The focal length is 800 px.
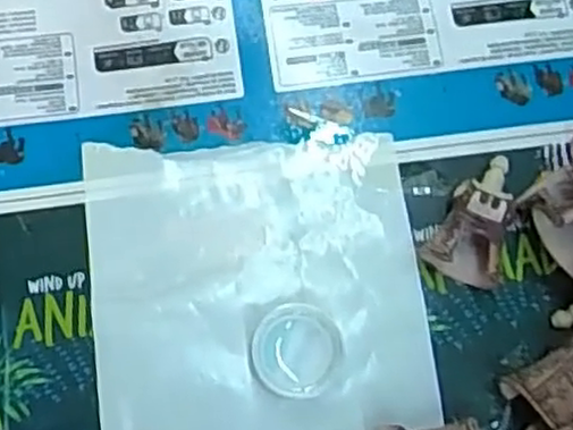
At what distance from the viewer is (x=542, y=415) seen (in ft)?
0.921

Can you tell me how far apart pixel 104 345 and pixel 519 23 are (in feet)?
0.682

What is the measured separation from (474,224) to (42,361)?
6.51 inches

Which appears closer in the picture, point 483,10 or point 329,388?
point 329,388

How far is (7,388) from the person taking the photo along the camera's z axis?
0.287m

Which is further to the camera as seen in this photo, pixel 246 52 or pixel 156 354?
pixel 246 52

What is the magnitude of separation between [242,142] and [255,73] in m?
0.030

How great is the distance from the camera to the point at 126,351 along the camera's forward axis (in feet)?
0.952

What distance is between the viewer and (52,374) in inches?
11.40

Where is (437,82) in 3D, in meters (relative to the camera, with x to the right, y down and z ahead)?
(0.060, -0.053, 0.323)

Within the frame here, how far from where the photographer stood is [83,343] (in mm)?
294

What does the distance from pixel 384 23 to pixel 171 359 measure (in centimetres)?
15.8

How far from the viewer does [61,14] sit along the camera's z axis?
1.058 ft

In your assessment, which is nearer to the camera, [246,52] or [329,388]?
[329,388]

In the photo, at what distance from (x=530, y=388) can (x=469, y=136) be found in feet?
0.322

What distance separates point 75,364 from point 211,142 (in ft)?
0.323

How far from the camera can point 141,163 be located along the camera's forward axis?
1.018 feet

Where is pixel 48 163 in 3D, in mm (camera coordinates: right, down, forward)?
(-93, -20, 309)

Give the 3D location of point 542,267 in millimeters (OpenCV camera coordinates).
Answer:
(97, 20, 311)

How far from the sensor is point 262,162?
1.027 feet

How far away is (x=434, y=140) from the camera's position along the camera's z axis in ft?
1.046
